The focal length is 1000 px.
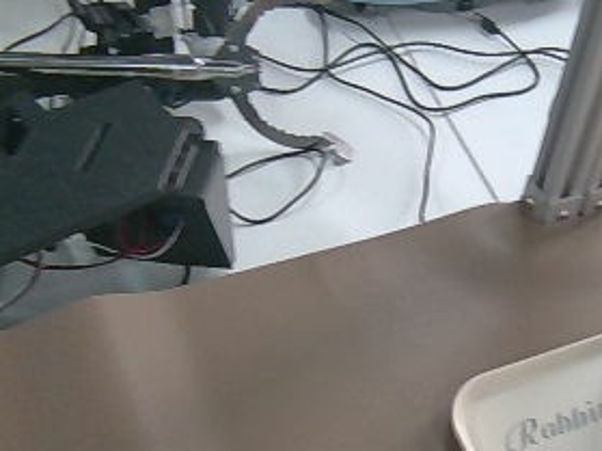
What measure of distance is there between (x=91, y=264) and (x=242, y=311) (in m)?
0.19

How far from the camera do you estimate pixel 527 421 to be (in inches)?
23.85

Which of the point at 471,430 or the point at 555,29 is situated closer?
the point at 471,430

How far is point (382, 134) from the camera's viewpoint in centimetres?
93.3

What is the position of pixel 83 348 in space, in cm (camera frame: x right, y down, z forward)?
(-13.5, 7.7, 64.3)

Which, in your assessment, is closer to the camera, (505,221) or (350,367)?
(350,367)

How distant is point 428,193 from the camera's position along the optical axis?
88.3cm

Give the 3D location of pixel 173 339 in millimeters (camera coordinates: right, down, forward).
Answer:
(-80, 73, 649)

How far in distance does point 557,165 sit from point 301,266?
189 millimetres

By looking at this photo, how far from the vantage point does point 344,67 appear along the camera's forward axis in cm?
99.4

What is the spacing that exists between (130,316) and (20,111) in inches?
7.59

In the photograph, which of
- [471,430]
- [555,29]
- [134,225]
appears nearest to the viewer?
[471,430]

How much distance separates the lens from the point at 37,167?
71.7 centimetres

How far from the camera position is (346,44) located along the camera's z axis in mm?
1016

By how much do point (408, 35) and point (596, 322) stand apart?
0.46 meters

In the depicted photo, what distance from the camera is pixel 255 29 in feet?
3.38

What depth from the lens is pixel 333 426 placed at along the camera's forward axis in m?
0.61

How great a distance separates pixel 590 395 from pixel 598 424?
0.068 ft

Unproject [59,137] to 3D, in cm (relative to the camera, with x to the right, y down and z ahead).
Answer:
(-16.6, -6.0, 73.9)

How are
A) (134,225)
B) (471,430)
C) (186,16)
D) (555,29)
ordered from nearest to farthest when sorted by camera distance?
(471,430) → (134,225) → (186,16) → (555,29)

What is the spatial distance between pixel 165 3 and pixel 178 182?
0.876 ft

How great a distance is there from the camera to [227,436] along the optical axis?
60.3 cm
